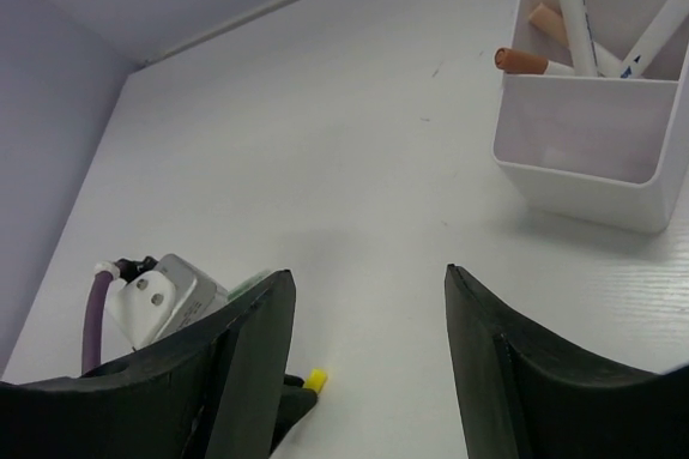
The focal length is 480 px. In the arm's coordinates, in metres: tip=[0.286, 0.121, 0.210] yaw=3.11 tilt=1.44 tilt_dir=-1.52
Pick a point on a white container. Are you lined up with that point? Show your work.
White container: pixel (592, 148)
Going straight down, the gripper lands at: (544, 383)
Error right in the picture ~ 0.065 m
Error up in the picture ~ 0.127 m
Picture right, in the arm's axes = (cos(yaw), sin(yaw)) = (cos(3.11), sin(3.11)) = (-1.000, 0.032)
Picture up, in the arm's axes = (-sin(yaw), cos(yaw)) = (-0.032, -1.000)
Move = error right * picture right + error up * picture up = 0.065 * (-1.000, 0.032) + 0.127 * (-0.032, -1.000) = (-0.069, -0.125) m
Target = tip + move = (0.286, 0.121) + (-0.069, -0.125) = (0.217, -0.004) m
Distance to move = sqrt((-0.069)**2 + (-0.125)**2) = 0.143 m
Lined up (within 0.02 m)? 0.143 >= 0.02, so no
